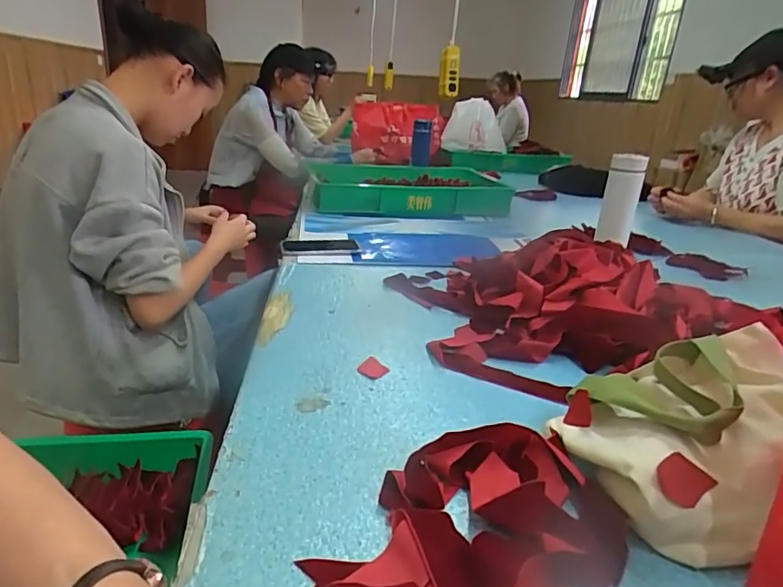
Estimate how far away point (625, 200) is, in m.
1.020
